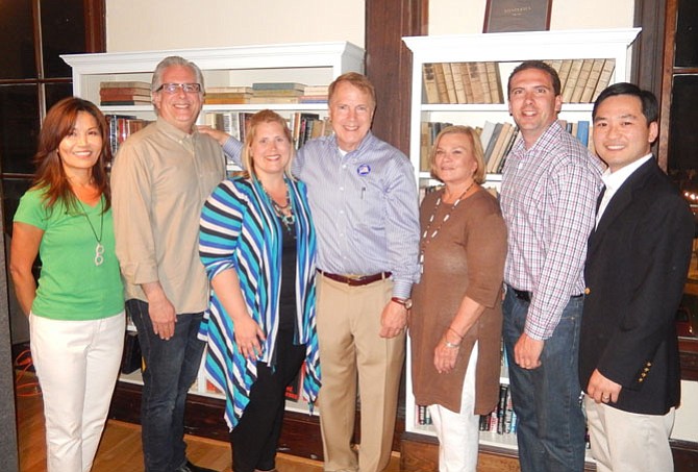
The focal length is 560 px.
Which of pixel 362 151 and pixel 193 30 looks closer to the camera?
pixel 362 151

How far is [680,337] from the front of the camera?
104 inches

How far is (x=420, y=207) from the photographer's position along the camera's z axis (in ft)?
7.61

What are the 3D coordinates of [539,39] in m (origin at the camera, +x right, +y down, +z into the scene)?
(0.78, -0.81, 2.32)

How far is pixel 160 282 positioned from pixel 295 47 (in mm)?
1228

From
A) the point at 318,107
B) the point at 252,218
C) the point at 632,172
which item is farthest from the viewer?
the point at 318,107

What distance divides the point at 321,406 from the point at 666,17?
7.47ft

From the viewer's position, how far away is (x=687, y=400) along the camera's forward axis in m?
2.67

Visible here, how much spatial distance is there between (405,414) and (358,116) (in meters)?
1.52

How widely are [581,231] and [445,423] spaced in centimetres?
86

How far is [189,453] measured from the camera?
2961mm

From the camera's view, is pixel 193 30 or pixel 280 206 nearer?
pixel 280 206

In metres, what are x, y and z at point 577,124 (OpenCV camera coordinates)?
(1.04, -0.51, 2.56)

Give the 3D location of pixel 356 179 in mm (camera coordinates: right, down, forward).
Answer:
(31, -225, 2260)

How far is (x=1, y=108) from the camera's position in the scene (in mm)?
3836

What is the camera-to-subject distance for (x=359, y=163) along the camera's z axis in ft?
7.45

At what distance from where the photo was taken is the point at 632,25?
101 inches

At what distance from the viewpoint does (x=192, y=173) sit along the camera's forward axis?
232 centimetres

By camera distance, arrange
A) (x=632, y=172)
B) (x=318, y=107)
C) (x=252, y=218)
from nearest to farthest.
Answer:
(x=632, y=172) < (x=252, y=218) < (x=318, y=107)

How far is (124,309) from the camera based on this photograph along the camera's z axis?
2.19m

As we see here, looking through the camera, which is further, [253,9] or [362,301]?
[253,9]

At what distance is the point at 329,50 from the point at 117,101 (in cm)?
132

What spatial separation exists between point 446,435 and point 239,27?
2.43 meters
